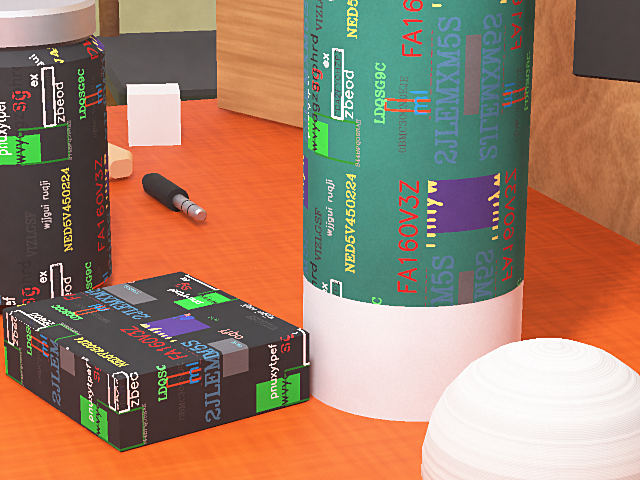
Between the box at x=155, y=358 and the block at x=153, y=114, which is further from where the shot was taken?
[A] the block [B] the box
-> [A]
Between the spot at pixel x=113, y=34 and the plug at x=171, y=196, which is further from where the shot was taken?
[A] the plug at x=171, y=196 [B] the spot at pixel x=113, y=34
-> [B]
Between the spot at pixel x=282, y=70 and the spot at pixel x=148, y=434, which is further from where the shot was taken?
[A] the spot at pixel x=282, y=70 [B] the spot at pixel x=148, y=434
-> [A]
Between the spot at pixel x=396, y=175 and the spot at pixel x=614, y=165, which is further from where the shot was taken?
[A] the spot at pixel x=396, y=175 [B] the spot at pixel x=614, y=165
-> [B]
Between the spot at pixel x=195, y=305 and the spot at pixel x=537, y=454, which is further from where the shot was taken?
[A] the spot at pixel x=195, y=305 [B] the spot at pixel x=537, y=454
-> [A]
Find the distance between the block at x=153, y=114 and the spot at pixel x=113, y=34.
[A] 143.7 cm [B] 284.6 cm
-> [A]
How far is it from the box at x=155, y=358 over to the plug at x=171, y=196?
[A] 11.1 cm [B] 26.2 cm [C] 17.0 cm [D] 7.2 cm
-> [B]
